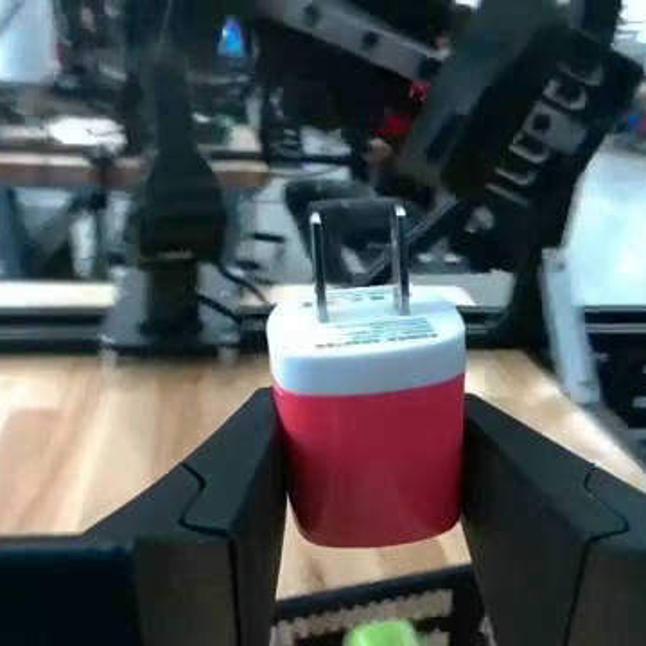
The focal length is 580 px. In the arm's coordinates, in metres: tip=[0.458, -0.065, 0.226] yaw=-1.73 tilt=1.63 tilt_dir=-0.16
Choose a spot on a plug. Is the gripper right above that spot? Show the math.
Plug: pixel (368, 427)
Where the gripper would land: (369, 429)
Gap right in the image ≈ -0.003 m
Gap up in the image ≈ -0.020 m
Image right, in the arm's axes = (cos(yaw), sin(yaw)) = (cos(-1.73), sin(-1.73)) = (-0.159, -0.987)
Image up, in the arm's axes = (-sin(yaw), cos(yaw)) = (0.987, -0.159)
Move = gap right × image right + gap up × image up = -0.003 × (-0.159, -0.987) + (-0.020) × (0.987, -0.159) = (-0.019, 0.006) m
Target = tip + move = (0.458, -0.065) + (-0.019, 0.006) = (0.439, -0.059) m
Length of the move = √((-0.019)² + 0.006²) = 0.01992 m
Lined up (within 0.02 m)? 0.01992 < 0.02, so yes
